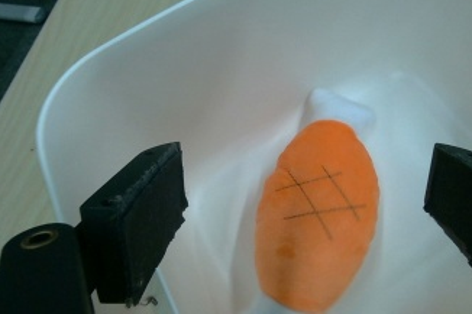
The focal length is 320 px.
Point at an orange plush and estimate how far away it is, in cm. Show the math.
Pixel: (317, 213)
Opposite edges: (262, 199), (374, 232)
Size in the image = sqrt((374 - 262)^2 + (232 - 199)^2) = 117 px
Actual size: about 7.6 cm
Distance = focal length * actual size / size in the image = 320 * 7.6 / 117 = 20.8 cm
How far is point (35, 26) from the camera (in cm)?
117.6
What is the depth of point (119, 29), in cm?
32.5
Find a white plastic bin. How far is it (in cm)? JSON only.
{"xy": [390, 35], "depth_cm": 24.2}
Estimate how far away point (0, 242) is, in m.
0.240
